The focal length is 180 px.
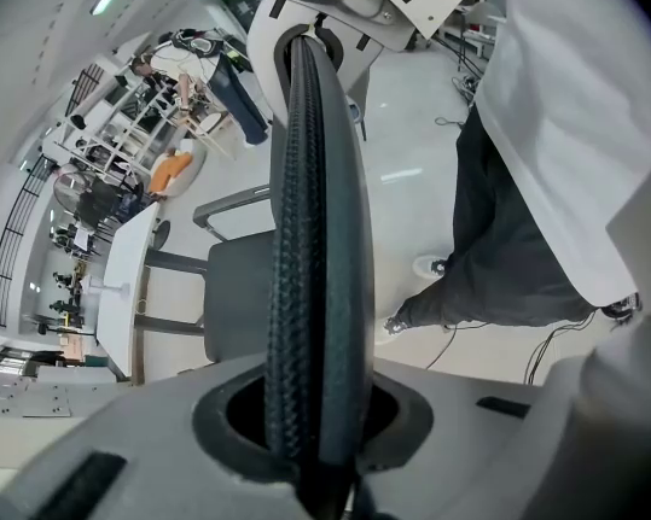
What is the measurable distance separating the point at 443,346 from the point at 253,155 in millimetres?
2218

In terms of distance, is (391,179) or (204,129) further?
(204,129)

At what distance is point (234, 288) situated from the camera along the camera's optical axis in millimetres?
642

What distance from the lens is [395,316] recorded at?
0.87 metres

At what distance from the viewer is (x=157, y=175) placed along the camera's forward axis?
1.72 metres

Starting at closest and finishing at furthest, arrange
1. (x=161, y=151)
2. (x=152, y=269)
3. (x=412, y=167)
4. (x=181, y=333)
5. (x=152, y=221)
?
1. (x=152, y=221)
2. (x=181, y=333)
3. (x=412, y=167)
4. (x=152, y=269)
5. (x=161, y=151)

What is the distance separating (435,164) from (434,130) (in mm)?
348

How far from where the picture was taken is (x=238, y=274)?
2.162ft

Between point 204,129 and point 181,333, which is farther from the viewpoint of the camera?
point 204,129

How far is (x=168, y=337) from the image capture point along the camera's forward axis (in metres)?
1.33

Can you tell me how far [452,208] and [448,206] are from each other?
2.3cm

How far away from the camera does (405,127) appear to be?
3.911 ft

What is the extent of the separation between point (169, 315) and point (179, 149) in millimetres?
2316

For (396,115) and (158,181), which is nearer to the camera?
(396,115)

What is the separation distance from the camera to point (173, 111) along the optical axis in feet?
6.25

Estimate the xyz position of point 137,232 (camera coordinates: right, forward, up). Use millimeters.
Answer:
(-829, 563, 128)

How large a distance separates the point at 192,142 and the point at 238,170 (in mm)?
1064

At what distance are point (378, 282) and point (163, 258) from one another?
1135 millimetres

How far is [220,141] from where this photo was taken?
1977 mm

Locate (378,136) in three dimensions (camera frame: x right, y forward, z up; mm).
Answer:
(425, 1242, 943)

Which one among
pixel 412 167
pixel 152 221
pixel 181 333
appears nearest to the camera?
pixel 152 221

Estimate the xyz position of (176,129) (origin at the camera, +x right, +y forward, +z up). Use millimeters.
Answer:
(-3130, 2690, 2880)

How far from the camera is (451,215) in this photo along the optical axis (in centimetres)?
95.6
